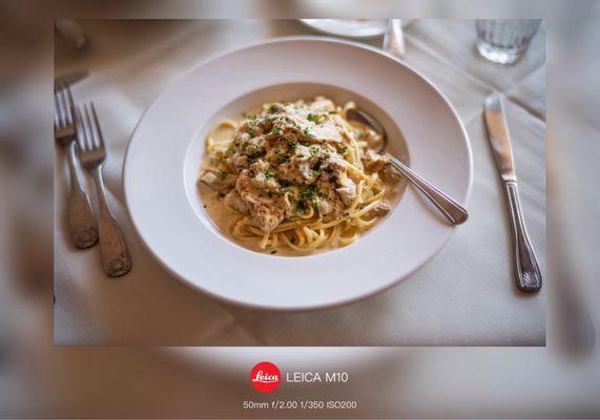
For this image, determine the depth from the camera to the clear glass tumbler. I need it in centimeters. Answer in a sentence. The clear glass tumbler appears at a camera distance of 67.3 cm.
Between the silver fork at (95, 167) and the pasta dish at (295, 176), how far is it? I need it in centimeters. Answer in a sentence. The silver fork at (95, 167) lies at a distance from the pasta dish at (295, 176) of about 19.2 cm.
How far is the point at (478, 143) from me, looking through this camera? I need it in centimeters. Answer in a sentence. Measured from the camera, the point at (478, 143) is 68.4 cm away.
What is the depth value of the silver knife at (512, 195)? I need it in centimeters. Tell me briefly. The depth of the silver knife at (512, 195) is 65.0 cm.
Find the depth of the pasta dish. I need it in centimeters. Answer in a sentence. The pasta dish has a depth from the camera of 62.4 cm.
